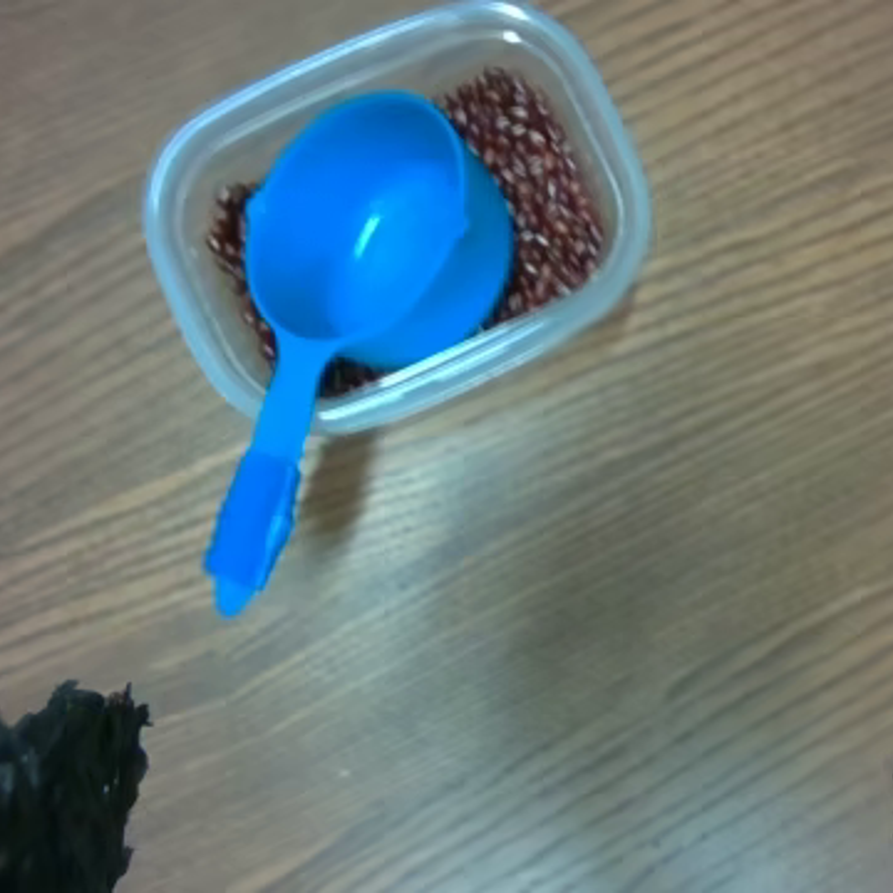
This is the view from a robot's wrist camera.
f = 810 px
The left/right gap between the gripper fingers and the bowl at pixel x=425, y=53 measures 1.6 in to the left.
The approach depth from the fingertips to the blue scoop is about 8.6 in.
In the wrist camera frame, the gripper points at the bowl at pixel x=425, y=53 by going up.
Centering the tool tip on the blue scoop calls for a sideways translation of 2.3 in to the left.
